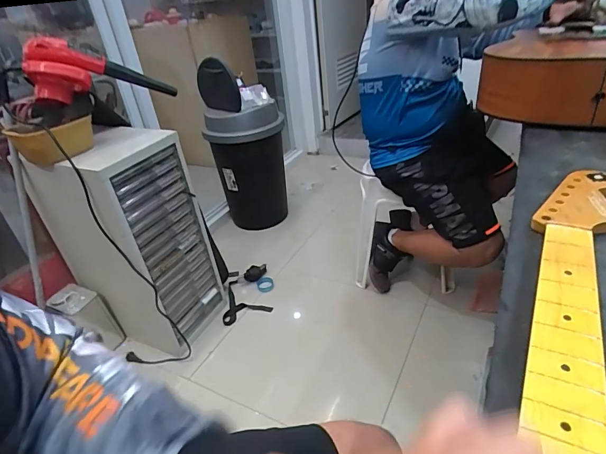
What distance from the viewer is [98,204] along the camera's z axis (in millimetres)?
1031

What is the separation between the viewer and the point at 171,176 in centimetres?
119.9

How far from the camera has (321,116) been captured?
8.934ft

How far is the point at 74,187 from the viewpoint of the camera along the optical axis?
40.90 inches

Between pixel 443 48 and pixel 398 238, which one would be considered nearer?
pixel 443 48

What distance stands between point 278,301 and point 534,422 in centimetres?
129.1

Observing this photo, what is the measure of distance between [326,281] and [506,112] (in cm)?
96.7

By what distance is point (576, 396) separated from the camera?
0.27 m

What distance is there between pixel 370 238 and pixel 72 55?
105.1 cm

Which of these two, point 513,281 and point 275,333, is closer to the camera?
point 513,281

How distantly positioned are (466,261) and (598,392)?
949mm

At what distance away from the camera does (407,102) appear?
108.1 cm

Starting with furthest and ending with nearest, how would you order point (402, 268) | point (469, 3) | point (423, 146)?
point (402, 268), point (423, 146), point (469, 3)

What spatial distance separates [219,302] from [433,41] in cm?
111.6

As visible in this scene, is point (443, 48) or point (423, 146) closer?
point (443, 48)

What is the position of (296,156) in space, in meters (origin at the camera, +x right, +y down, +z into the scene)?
(-0.047, -0.497, 2.761)

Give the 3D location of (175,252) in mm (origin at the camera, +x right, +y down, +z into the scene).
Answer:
(-413, 81, 1266)

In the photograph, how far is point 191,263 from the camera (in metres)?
1.34

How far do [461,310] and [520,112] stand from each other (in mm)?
865

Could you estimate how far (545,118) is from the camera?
757mm

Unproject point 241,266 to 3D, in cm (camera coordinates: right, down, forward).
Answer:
(-29.6, 18.9, 188.1)

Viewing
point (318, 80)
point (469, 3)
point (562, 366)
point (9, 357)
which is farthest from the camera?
point (318, 80)

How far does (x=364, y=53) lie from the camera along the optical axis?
109.8 cm
